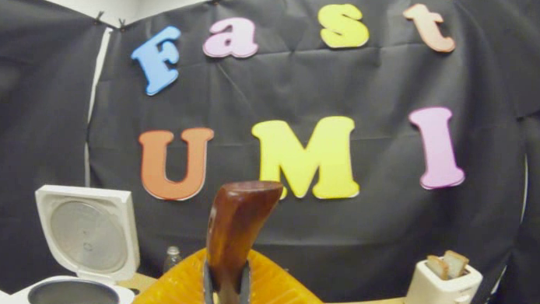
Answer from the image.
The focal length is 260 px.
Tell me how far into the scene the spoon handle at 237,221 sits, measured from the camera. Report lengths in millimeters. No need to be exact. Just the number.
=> 99
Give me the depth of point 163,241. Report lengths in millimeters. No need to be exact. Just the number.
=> 810
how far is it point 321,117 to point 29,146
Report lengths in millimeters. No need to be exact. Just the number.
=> 1187
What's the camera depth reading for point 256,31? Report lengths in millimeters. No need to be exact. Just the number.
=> 948
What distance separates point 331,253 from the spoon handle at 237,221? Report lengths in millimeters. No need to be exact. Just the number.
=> 758
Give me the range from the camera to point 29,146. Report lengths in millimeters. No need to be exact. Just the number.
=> 675
